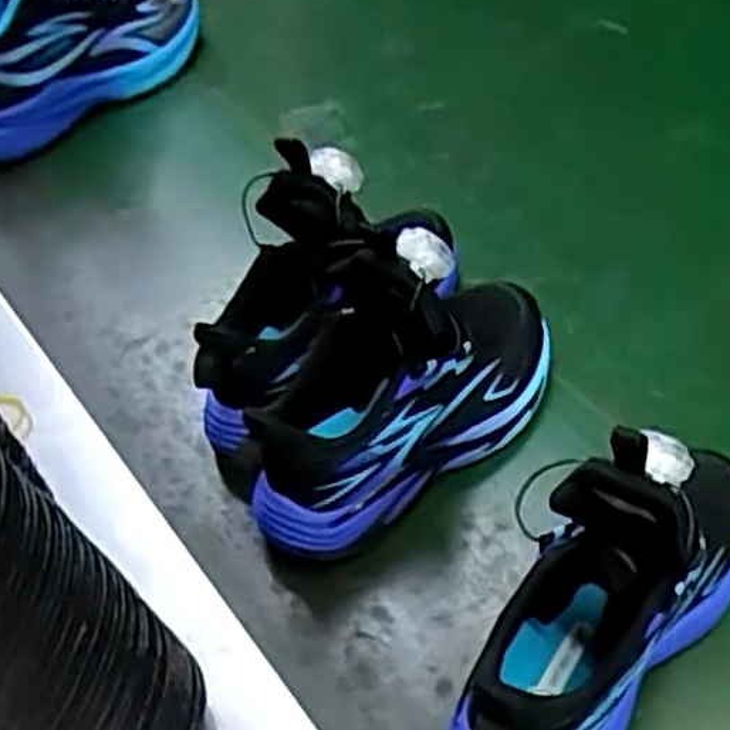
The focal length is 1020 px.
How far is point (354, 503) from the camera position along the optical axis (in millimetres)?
513

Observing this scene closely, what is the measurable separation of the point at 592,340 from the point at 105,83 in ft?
1.58

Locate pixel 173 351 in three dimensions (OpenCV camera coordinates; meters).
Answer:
(-0.122, -0.007, 0.667)

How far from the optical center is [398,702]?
470 millimetres

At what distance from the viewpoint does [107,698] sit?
368 mm

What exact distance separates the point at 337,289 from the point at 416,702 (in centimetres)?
21.3

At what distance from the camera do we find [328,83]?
0.99m

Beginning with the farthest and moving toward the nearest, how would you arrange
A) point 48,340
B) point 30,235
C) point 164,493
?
point 30,235 → point 48,340 → point 164,493

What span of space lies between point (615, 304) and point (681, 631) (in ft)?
0.82

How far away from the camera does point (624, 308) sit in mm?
645

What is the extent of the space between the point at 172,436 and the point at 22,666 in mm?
283

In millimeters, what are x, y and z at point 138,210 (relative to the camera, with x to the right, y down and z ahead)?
(-170, -112, 802)

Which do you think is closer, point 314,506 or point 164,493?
point 314,506

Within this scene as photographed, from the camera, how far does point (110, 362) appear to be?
667 mm

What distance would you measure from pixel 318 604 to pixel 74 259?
1.197 ft

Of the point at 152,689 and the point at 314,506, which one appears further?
the point at 314,506

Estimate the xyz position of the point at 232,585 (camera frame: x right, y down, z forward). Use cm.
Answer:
(-7.0, 11.6, 52.6)

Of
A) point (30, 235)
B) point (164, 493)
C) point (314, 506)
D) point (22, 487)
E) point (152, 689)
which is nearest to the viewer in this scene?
point (22, 487)

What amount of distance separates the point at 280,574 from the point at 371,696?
87mm

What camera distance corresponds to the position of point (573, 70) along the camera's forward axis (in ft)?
2.61

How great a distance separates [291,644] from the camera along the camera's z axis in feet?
1.64

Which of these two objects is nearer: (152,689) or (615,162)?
(152,689)

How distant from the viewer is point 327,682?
0.48m
